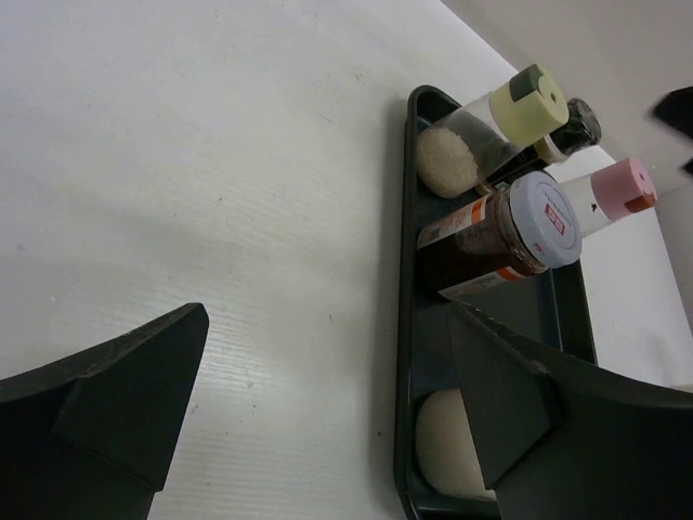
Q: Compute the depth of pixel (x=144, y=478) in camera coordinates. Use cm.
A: I'd say 10.4 cm.
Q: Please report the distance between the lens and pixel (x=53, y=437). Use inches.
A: Maybe 2.8 in.
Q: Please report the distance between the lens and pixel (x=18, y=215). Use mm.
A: I'd say 176 mm.
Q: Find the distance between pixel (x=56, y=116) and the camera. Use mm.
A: The camera is 197 mm from pixel (x=56, y=116).
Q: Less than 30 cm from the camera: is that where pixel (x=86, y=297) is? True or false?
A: True
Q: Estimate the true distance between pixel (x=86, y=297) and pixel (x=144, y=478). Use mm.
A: About 105 mm apart.
